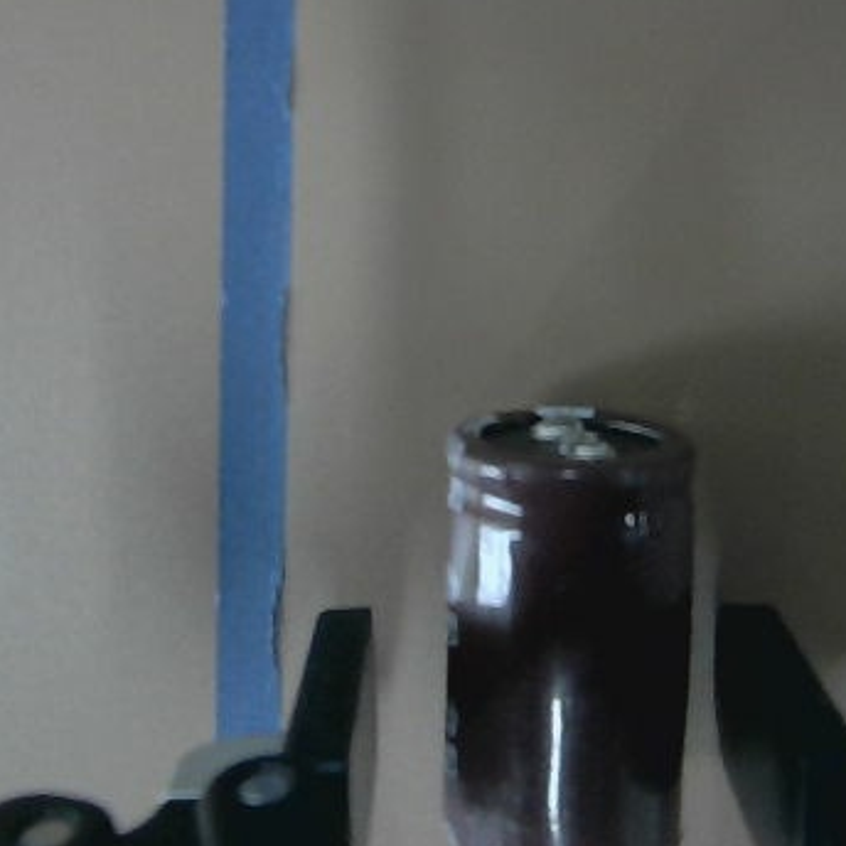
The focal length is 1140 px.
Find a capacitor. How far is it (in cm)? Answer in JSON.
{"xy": [571, 500], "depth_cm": 12.4}
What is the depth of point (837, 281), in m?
0.15
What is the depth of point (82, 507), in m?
0.17
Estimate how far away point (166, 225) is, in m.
0.16
